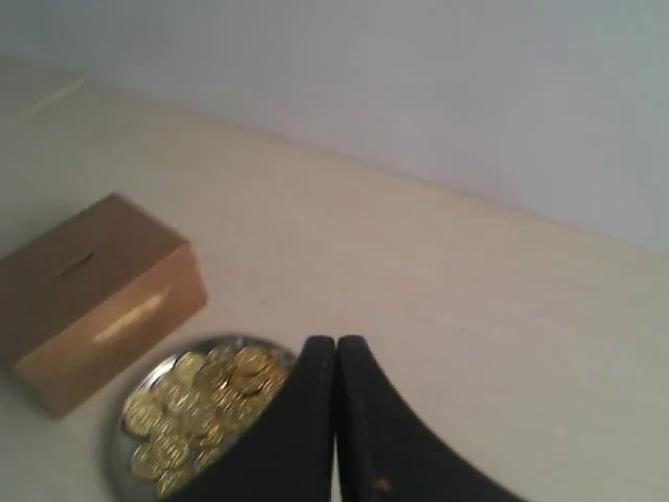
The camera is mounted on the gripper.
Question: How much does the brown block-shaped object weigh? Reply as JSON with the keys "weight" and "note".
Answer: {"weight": null, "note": "The weight can't be told from the photo."}

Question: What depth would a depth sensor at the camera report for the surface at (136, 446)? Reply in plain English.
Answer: It's 491 mm away.

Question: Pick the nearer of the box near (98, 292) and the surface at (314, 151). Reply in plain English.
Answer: the box near (98, 292)

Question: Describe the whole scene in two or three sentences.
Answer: A brown box with a slot in its top sits on a pale surface, next to a round metal dish holding gold coin-like discs. The dark fingers of a gripper reach in from the bottom of the view. The rest of the surface looks mostly empty, with a plain grey area behind it.

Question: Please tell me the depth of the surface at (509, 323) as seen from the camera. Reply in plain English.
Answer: That's 563 mm.

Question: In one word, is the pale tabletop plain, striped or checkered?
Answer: Plain

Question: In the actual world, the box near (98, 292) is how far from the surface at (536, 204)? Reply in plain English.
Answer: Just about 517 mm.

